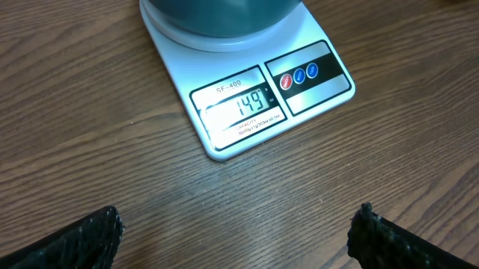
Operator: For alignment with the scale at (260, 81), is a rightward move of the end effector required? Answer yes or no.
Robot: Yes.
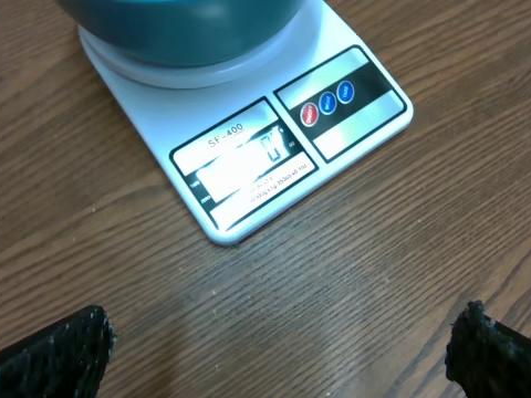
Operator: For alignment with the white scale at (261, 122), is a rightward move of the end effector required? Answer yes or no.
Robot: No.
